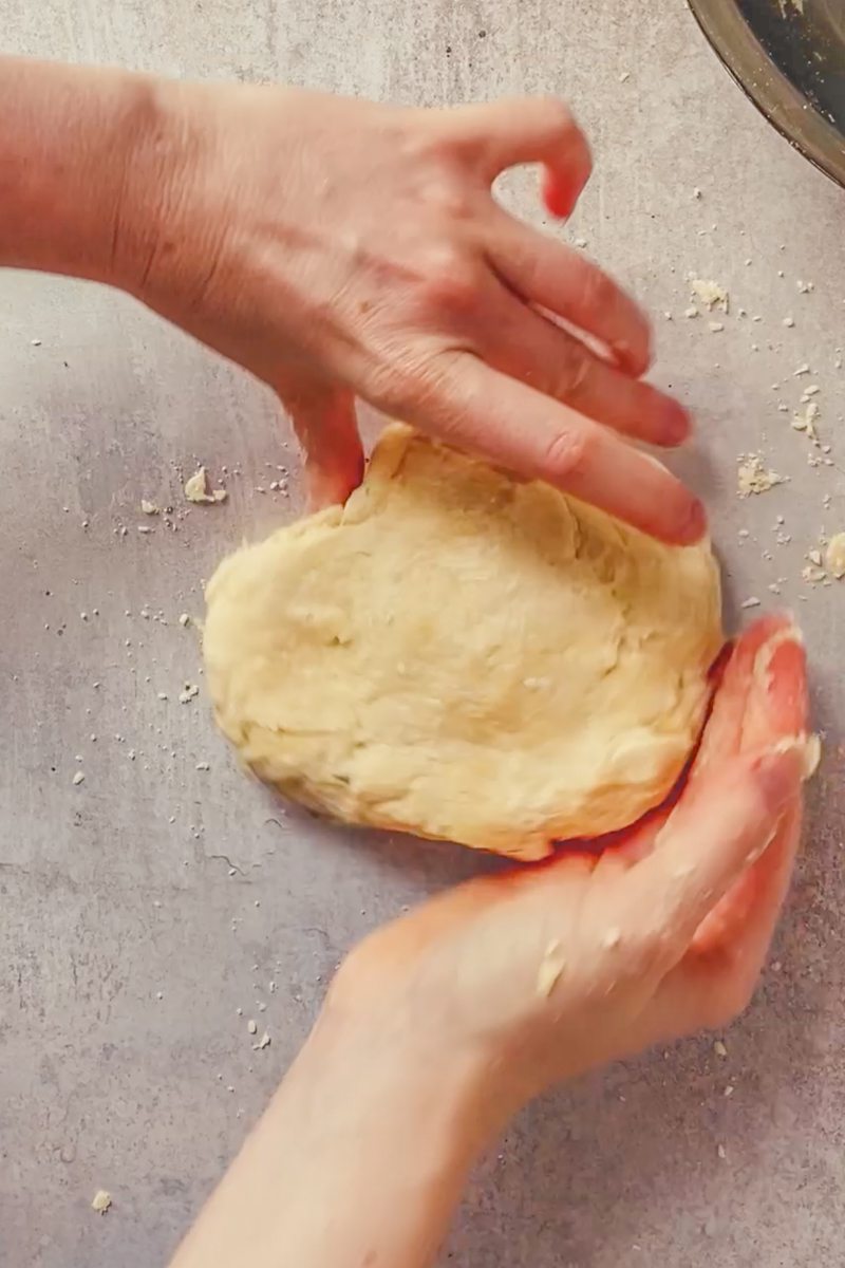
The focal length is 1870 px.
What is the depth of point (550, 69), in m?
0.610
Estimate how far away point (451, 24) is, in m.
0.613
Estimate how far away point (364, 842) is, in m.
0.598
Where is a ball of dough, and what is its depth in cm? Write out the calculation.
Location: (463, 655)
Edges: (208, 633), (706, 678)
Size in the image = √((706 − 208)² + (678 − 633)²) = 500 px
True size ≈ 14.5 cm
Depth = focal length × true size / size in the image = 1870 × 14.5 / 500 = 54.2 cm
